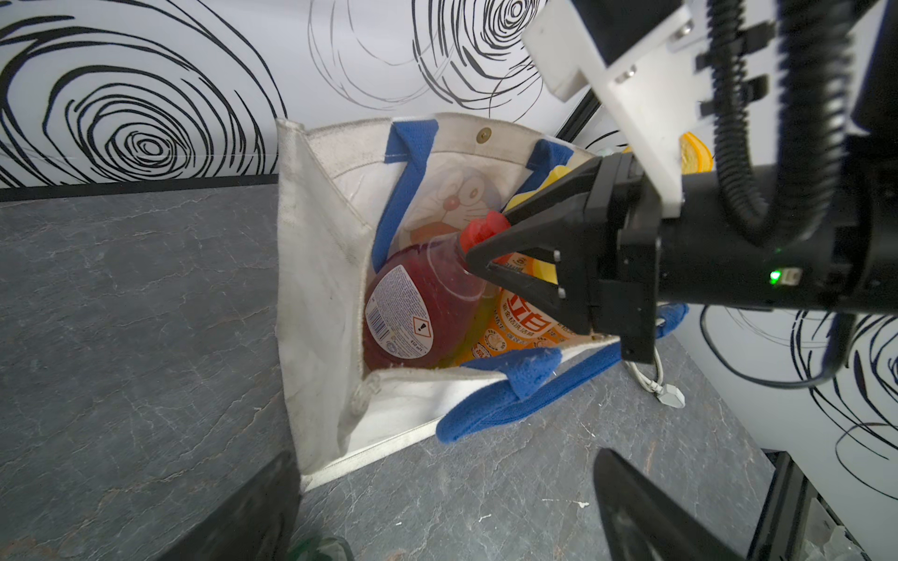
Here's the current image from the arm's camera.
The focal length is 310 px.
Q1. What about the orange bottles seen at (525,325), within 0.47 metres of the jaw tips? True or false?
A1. True.

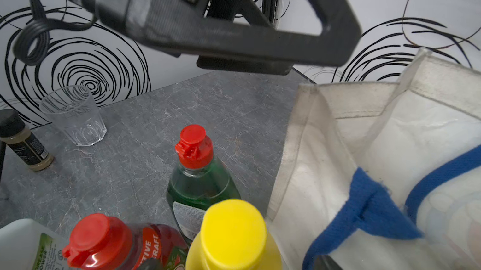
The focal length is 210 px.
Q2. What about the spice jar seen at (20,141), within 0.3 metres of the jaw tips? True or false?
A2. False.

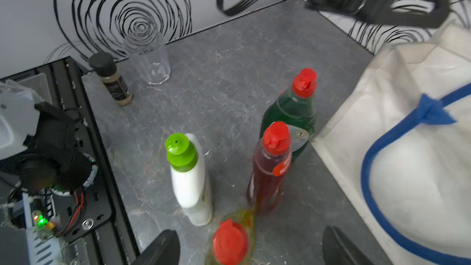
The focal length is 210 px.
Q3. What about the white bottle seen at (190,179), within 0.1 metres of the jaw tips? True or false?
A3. False.

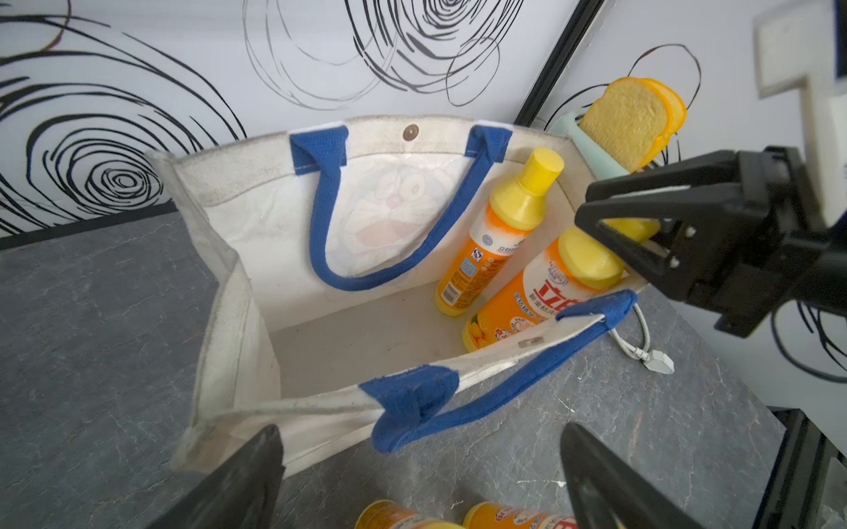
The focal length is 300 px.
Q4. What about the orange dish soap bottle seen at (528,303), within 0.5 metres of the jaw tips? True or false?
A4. True.

